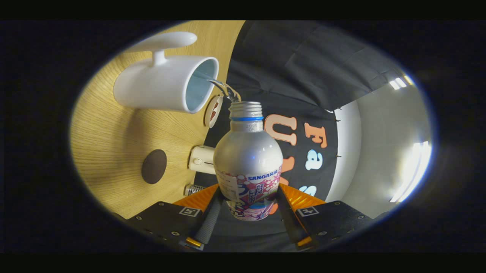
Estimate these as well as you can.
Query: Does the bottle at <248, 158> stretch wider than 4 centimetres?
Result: yes
